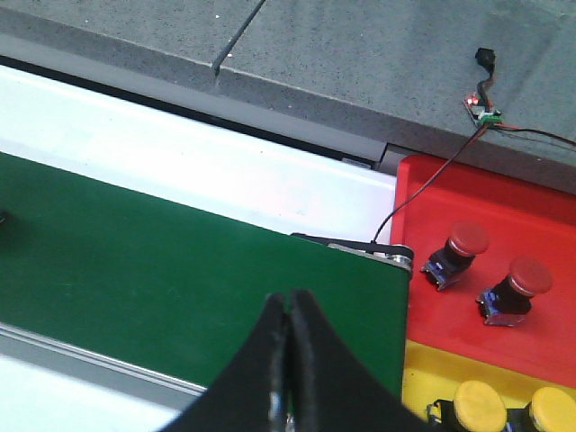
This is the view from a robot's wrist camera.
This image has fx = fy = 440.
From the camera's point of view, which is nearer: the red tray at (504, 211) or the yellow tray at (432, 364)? The yellow tray
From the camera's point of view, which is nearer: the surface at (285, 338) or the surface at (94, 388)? The surface at (285, 338)
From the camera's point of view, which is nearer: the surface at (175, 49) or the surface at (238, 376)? The surface at (238, 376)
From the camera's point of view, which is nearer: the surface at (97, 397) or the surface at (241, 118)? The surface at (97, 397)
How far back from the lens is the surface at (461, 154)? 51.6 cm
